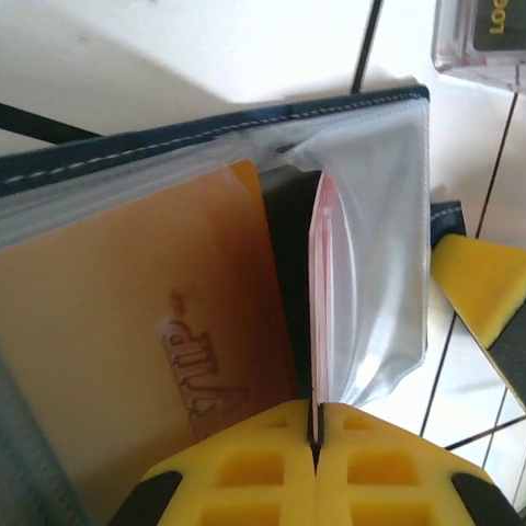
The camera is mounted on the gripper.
Among the red credit card at pixel (320,275) and the card holder at pixel (182,136), the end effector's fingertips are closer to the red credit card.
Aligning the fingers with the orange credit card at pixel (149,330), as seen in the wrist camera, takes a vertical move of 2.5 centimetres up.
Relative to the gripper, the orange credit card at pixel (149,330) is on the left.
